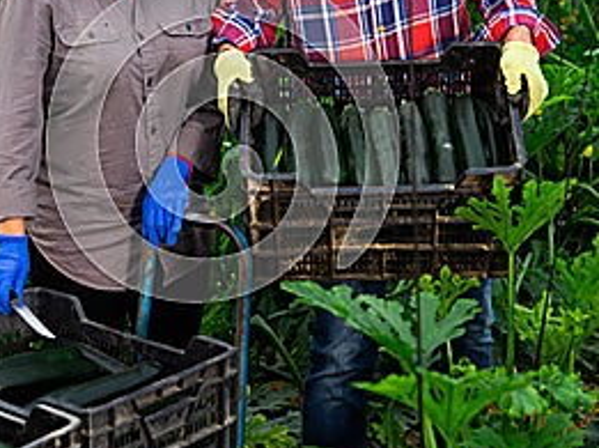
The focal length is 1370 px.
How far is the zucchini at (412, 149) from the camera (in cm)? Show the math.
Edges: (411, 100), (418, 188)
True size ≈ 19.1 cm
Size in the image = √((418 − 411)² + (188 − 100)²) = 88 px
Distance = focal length × true size / size in the image = 1370 × 19.1 / 88 = 297.4 cm
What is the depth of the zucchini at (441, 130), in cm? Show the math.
Edges: (432, 88), (448, 183)
True size ≈ 21.0 cm
Size in the image = √((448 − 432)² + (183 − 88)²) = 96 px
Distance = focal length × true size / size in the image = 1370 × 21.0 / 96 = 299.7 cm
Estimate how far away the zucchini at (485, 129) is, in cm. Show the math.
Edges: (480, 99), (495, 165)
True size ≈ 15.1 cm
Size in the image = √((495 − 480)² + (165 − 99)²) = 68 px
Distance = focal length × true size / size in the image = 1370 × 15.1 / 68 = 304.2 cm
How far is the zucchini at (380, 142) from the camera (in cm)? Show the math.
Edges: (383, 105), (383, 188)
True size ≈ 17.8 cm
Size in the image = 188 − 105 = 83 px
Distance = focal length × true size / size in the image = 1370 × 17.8 / 83 = 293.8 cm
